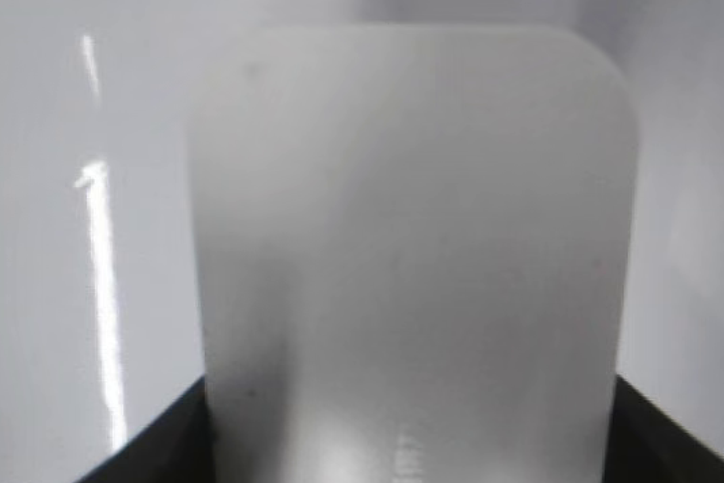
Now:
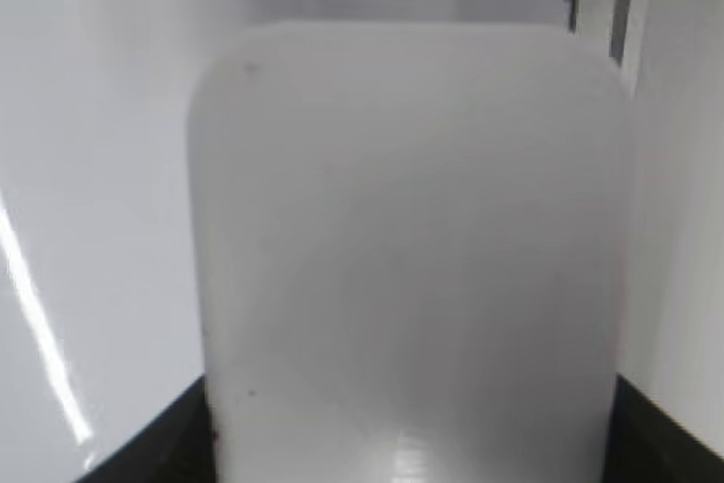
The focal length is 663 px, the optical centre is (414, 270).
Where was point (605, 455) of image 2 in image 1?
on the gripper
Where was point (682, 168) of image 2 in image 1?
out of view
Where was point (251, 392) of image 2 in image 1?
moved
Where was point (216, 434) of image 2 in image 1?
on the gripper
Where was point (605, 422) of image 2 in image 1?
on the gripper
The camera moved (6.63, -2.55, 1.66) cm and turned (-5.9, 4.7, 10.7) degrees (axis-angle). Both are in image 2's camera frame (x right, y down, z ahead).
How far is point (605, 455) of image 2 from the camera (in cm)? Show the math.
Same point in image 1: it moves with the camera, so can't triangulate
Depth ≈ 10.1 cm
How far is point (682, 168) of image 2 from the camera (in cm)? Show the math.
Same point in image 1: out of view, so can't triangulate
Depth ≈ 18.9 cm
